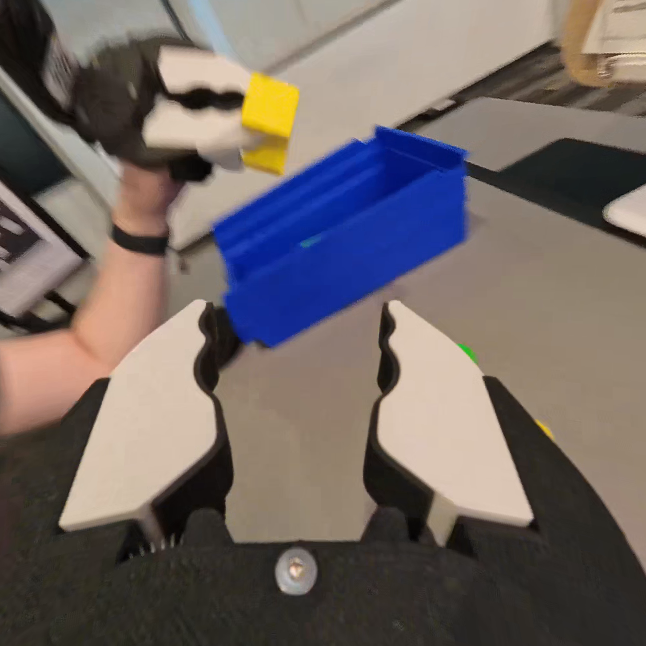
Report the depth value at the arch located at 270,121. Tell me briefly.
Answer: Roughly 21.5 centimeters.
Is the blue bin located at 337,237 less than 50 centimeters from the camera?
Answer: Yes
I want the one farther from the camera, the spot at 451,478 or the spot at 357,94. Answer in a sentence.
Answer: I'd go with the spot at 357,94.
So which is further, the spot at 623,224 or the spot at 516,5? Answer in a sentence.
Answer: The spot at 516,5 is farther.
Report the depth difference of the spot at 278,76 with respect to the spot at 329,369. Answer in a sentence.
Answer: It's 208.2 centimeters deeper.
